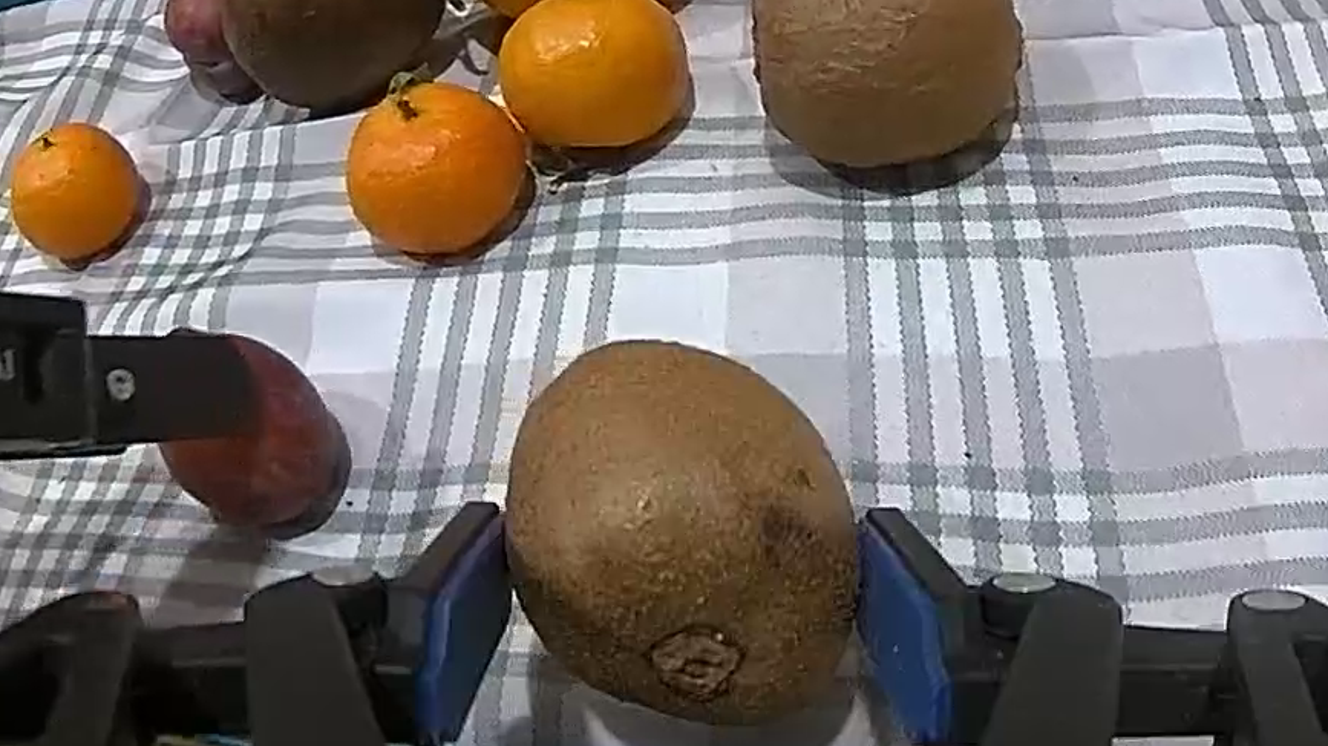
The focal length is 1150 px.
Question: If the tangerine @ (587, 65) were slid to the kiwi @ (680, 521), which way would it move in the image, down or up?
Answer: Down

Question: Is the kiwi slimmer than 3.3 inches? True or false?
Answer: True

Question: Answer farther or closer: relative to the camera, which way must the kiwi move to reach the tangerine?
Answer: Farther

